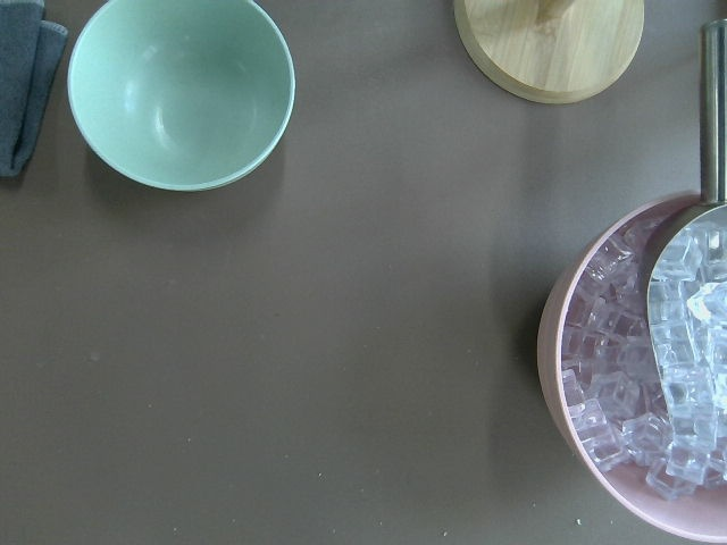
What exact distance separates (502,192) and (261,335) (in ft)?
0.675

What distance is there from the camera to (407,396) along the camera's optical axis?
37.4 centimetres

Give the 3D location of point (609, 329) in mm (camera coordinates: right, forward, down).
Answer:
(162, 349, 39)

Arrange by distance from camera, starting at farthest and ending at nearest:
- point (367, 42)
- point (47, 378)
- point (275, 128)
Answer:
point (367, 42) → point (47, 378) → point (275, 128)

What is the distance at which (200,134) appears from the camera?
366 millimetres

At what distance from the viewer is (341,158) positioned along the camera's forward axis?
0.384 m

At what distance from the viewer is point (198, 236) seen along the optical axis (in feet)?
1.209

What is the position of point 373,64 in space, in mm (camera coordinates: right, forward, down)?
(6, 393, -155)

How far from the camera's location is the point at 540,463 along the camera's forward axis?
379 millimetres

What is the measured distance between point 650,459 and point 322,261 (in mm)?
248

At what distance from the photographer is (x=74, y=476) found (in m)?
0.347

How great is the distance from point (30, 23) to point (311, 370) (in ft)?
1.013

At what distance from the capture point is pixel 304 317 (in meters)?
0.371

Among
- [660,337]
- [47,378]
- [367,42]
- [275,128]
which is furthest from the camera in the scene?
[367,42]

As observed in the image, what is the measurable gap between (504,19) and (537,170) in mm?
116

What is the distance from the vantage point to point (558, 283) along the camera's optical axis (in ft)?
1.063

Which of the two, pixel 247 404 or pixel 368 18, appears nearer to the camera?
pixel 247 404

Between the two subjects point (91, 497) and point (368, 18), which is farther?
point (368, 18)

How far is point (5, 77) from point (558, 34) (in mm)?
396

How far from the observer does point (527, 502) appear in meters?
0.376

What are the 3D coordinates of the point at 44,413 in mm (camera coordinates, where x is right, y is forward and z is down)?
(-213, 349, 95)

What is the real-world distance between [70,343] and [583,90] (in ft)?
1.347

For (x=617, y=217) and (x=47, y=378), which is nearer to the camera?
(x=47, y=378)
